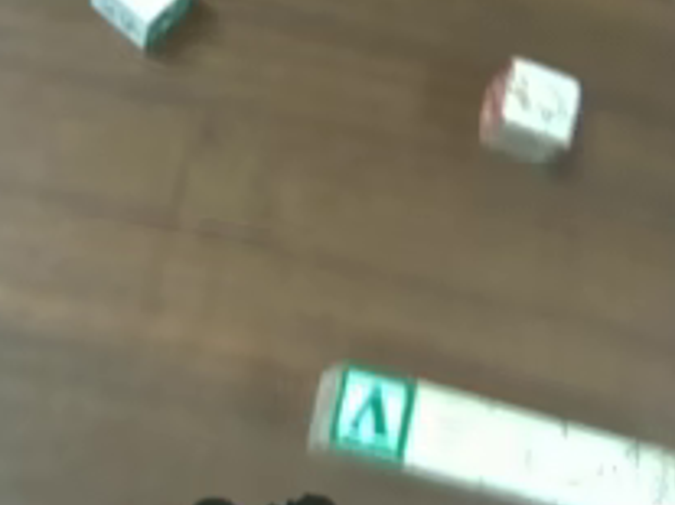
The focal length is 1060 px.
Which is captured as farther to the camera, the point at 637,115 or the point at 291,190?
the point at 637,115

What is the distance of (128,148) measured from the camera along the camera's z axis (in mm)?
426

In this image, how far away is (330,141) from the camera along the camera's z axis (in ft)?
1.474

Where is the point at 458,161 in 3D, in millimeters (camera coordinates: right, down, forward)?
(52, -40, 462)

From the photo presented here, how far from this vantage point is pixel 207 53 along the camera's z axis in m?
0.445

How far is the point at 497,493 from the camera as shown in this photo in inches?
16.88

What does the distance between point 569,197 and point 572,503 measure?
0.444ft

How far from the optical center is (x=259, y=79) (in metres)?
0.448

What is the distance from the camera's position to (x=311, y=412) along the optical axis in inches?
16.49

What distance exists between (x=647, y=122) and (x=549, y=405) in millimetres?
143

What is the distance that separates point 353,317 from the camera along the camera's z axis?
43.3cm

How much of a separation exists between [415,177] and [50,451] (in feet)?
0.610

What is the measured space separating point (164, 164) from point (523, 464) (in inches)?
7.15

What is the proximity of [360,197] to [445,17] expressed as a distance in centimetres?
9.8

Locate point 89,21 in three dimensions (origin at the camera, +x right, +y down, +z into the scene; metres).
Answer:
(-0.105, -0.098, 0.436)

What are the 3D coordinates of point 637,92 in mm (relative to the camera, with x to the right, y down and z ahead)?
(138, -74, 494)

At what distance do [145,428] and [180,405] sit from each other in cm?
1.6

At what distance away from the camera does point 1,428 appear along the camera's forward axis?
15.29 inches

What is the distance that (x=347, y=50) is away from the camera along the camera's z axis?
46.2cm

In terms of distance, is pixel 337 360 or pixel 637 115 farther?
pixel 637 115
